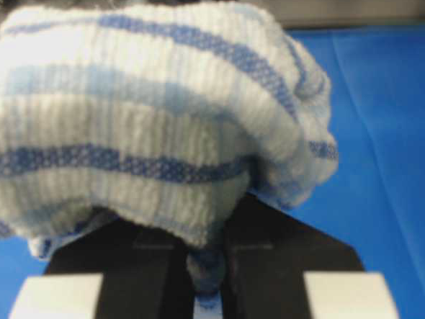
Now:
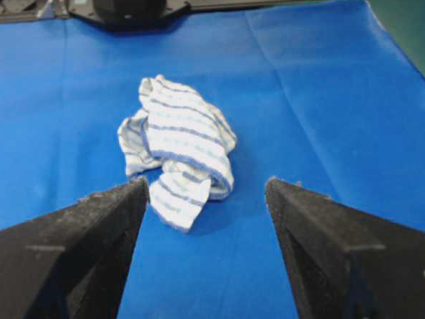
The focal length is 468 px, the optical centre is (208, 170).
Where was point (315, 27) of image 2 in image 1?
[420, 65]
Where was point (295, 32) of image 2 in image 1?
[395, 70]
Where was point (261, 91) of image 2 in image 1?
[351, 169]
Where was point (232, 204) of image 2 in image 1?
out of view
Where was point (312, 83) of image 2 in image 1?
[416, 160]
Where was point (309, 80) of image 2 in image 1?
[413, 155]
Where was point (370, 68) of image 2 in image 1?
out of view
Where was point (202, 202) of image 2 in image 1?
out of view
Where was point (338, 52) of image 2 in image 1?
out of view
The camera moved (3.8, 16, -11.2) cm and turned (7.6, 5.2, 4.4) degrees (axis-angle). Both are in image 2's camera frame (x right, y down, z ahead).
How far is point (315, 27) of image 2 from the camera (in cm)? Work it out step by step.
Same point in image 1: (420, 65)
Lens distortion: small
Corrected for the turn = (420, 65) rotated by (-7.6, -5.2, -4.4) degrees = (361, 118)
Disparity in y = 118 − 27 = 91 px
Pixels from centre = 118 − 170 = -52 px
Depth = (focal length × move down − pixels from centre × move ahead) / disparity = (468 × 16 − (-52) × (-11.2)) / 91 = (7488 − 582.4) / 91 = 6905.6 / 91 = 75.9 cm
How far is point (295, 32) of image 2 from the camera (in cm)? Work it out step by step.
Same point in image 1: (395, 70)
Lens distortion: small
Corrected for the turn = (395, 70) rotated by (-7.6, -5.2, -4.4) degrees = (339, 124)
Disparity in y = 124 − 32 = 92 px
Pixels from centre = 124 − 170 = -46 px
Depth = (focal length × move down − pixels from centre × move ahead) / disparity = (468 × 16 − (-46) × (-11.2)) / 92 = (7488 − 515.2) / 92 = 6972.8 / 92 = 75.8 cm
